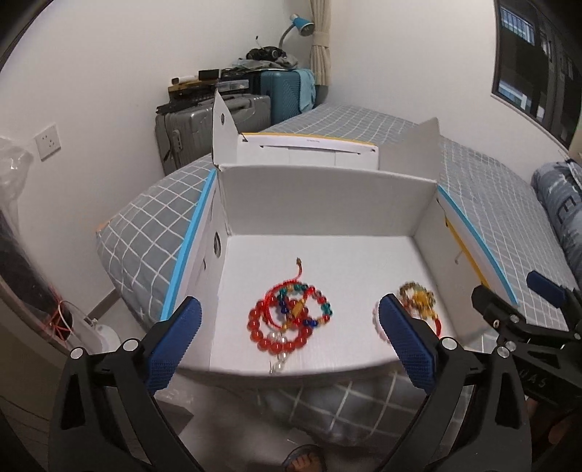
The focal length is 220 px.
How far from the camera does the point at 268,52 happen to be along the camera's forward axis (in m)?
0.790

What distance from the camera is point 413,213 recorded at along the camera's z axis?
13.00 inches

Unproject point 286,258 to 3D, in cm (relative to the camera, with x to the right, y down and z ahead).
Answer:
(-0.4, 2.8, 31.9)

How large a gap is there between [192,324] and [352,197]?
10.64 inches

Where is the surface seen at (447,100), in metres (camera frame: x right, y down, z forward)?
(0.858, -0.752, 0.806)

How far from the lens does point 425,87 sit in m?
0.837

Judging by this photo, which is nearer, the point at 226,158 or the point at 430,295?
the point at 430,295

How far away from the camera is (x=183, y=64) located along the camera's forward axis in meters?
0.631

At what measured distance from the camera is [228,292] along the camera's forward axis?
27.4 centimetres

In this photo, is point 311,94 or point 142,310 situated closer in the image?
point 142,310

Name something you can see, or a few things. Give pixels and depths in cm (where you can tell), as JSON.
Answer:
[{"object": "pillow", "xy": [560, 214]}, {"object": "open white cardboard box", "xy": [327, 192], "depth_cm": 30.0}]

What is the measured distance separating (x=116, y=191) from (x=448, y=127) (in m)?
1.630

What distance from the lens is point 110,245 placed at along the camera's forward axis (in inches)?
13.10

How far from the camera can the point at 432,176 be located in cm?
30.5

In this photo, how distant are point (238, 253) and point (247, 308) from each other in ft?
0.289

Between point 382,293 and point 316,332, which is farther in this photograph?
point 382,293

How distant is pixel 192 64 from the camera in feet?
2.174

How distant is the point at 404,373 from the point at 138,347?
266 mm
